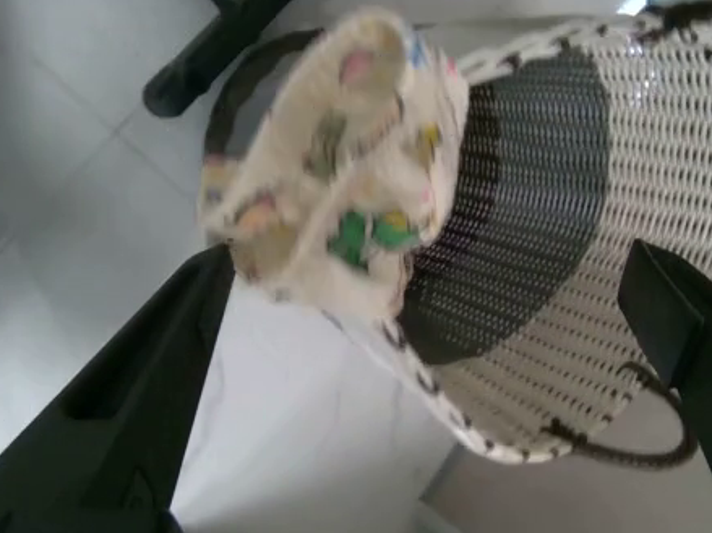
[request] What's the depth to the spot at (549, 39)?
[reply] Roughly 263 millimetres.
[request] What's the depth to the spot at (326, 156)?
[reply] Roughly 184 millimetres.
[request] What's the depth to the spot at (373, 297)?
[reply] Roughly 224 millimetres.
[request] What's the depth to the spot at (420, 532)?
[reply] Roughly 1214 millimetres.
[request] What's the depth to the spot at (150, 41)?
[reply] Roughly 554 millimetres.
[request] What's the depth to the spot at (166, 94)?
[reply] Roughly 564 millimetres.
